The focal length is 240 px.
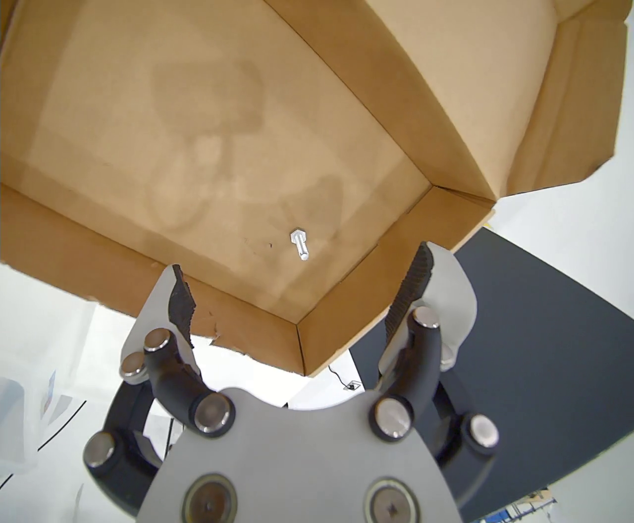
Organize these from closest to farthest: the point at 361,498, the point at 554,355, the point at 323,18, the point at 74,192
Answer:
1. the point at 361,498
2. the point at 323,18
3. the point at 74,192
4. the point at 554,355

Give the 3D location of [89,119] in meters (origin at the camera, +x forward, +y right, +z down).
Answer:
(0.149, -0.139, -0.090)

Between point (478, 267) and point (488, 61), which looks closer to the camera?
point (488, 61)

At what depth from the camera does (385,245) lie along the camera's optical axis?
0.739ft

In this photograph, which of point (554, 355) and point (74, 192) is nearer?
point (74, 192)

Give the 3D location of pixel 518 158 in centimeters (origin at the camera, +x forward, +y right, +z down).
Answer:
(15.8, 15.6, -7.0)

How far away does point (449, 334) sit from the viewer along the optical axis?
8.2cm

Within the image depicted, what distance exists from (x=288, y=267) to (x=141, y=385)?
0.163m

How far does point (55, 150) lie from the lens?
154mm

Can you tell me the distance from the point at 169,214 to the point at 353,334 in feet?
0.594

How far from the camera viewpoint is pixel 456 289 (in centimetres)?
8.9

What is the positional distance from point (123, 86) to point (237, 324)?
19.1 centimetres

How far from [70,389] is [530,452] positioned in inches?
34.96

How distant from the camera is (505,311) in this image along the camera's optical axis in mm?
665

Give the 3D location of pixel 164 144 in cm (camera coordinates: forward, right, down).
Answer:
(16.5, -9.6, -7.8)

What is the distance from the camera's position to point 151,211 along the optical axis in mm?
186

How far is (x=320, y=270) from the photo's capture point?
0.793 feet

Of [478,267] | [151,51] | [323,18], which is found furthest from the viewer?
[478,267]

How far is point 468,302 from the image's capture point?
8.6cm

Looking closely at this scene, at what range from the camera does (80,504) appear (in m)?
1.316

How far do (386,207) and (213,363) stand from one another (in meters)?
0.271

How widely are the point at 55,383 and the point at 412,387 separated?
40.1cm

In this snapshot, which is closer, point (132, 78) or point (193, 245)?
point (132, 78)
